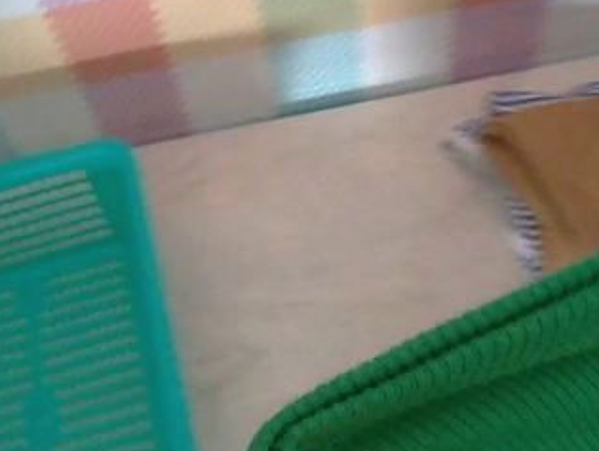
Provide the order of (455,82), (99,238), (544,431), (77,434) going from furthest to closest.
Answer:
1. (455,82)
2. (99,238)
3. (77,434)
4. (544,431)

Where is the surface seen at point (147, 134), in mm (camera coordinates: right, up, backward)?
(-154, 92, -748)

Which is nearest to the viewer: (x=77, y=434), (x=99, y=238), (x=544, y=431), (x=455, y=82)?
(x=544, y=431)

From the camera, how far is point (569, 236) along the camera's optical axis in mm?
582

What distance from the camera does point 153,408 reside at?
1.904 ft

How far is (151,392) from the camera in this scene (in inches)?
23.13

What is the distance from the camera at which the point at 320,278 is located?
0.64 meters

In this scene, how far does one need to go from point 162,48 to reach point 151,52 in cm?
1.1

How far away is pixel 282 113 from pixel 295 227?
0.15 meters

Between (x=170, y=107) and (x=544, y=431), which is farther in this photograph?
(x=170, y=107)

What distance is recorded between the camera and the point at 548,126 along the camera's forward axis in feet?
2.04

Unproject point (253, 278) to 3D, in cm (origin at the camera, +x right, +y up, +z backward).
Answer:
(-4.0, -4.6, -64.2)

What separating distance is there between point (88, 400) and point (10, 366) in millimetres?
79

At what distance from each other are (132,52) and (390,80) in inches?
10.03

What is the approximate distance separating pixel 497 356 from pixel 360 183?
1.951 ft

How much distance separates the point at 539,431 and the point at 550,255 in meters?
0.51

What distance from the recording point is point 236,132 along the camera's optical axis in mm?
734

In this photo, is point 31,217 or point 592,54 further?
point 592,54

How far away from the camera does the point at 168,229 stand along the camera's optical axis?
0.68m

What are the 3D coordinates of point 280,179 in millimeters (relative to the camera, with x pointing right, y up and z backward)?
(-18, 42, -697)

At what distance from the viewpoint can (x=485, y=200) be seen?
0.66 metres

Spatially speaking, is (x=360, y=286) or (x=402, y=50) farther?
(x=402, y=50)

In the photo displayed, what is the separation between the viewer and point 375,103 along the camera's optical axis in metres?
0.74
